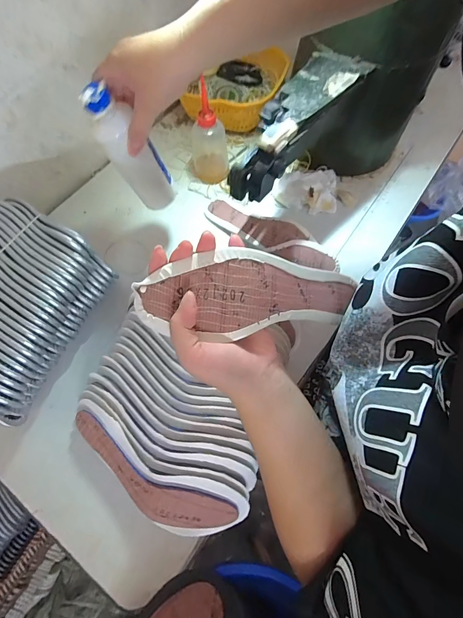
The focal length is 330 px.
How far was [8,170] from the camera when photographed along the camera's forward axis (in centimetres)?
48.0

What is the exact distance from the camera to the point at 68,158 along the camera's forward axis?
55.6 cm

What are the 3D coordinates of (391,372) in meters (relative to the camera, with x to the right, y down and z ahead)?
(0.125, 0.051, 0.265)

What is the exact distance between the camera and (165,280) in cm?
26.9

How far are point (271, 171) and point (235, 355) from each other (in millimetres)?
260

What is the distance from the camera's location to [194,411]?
0.366m

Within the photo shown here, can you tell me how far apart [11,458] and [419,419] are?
1.443 feet

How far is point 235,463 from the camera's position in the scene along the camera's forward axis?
1.163 feet

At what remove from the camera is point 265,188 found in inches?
17.73

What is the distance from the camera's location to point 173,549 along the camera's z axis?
0.368 meters

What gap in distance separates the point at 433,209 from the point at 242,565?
138.6 centimetres

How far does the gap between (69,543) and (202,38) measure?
1.767 ft

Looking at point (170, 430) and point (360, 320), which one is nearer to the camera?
point (360, 320)

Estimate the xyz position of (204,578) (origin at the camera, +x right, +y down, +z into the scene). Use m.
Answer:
(-0.031, 0.300, 0.356)

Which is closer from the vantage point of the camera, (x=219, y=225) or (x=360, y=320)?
(x=360, y=320)

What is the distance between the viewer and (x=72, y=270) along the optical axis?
38.8 centimetres

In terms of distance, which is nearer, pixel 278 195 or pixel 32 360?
pixel 32 360

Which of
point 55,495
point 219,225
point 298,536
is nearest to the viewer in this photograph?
point 298,536

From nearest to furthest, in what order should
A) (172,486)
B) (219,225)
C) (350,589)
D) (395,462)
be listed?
(395,462) < (350,589) < (172,486) < (219,225)

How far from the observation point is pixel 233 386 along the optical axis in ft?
0.866

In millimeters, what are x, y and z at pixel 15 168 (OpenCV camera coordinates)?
(-333, -215, 487)

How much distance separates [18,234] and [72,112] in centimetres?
26.3

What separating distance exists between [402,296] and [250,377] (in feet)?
0.430
